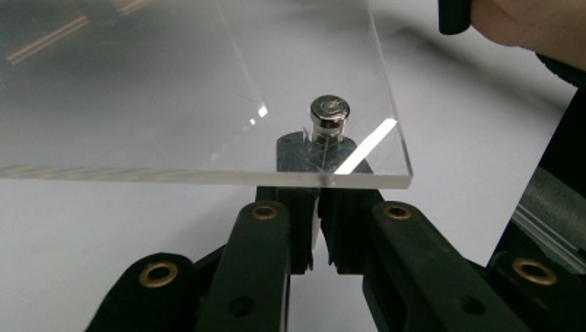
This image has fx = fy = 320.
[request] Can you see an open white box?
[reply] No.
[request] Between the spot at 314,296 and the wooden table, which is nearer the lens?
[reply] Not visible.
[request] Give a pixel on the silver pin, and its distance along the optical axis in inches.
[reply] 330,114, 3.1 inches
